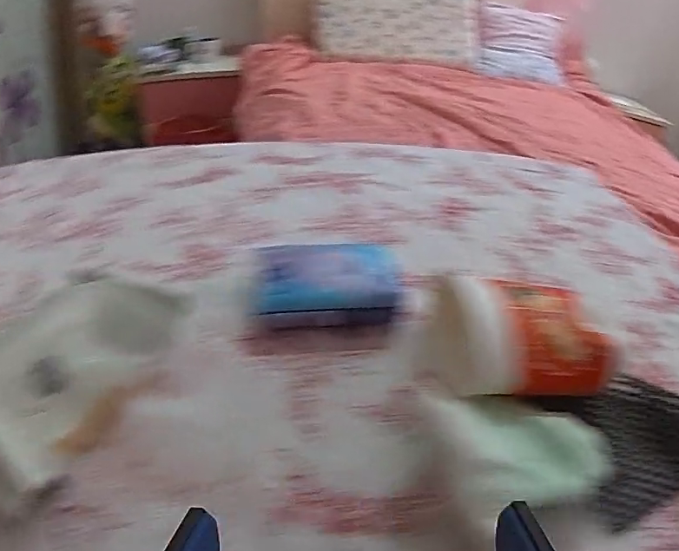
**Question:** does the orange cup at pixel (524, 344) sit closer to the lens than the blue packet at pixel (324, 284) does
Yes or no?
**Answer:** yes

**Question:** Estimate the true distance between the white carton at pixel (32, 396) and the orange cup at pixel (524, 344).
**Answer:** It comes to 19.9 centimeters.

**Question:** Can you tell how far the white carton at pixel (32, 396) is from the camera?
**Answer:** That's 18.7 centimeters.

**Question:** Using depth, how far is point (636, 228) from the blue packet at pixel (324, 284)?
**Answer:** Roughly 30.7 centimeters.

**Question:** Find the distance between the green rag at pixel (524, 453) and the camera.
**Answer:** 17.0 centimeters or so.

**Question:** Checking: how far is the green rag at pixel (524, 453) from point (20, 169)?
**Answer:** Close to 47.7 centimeters.

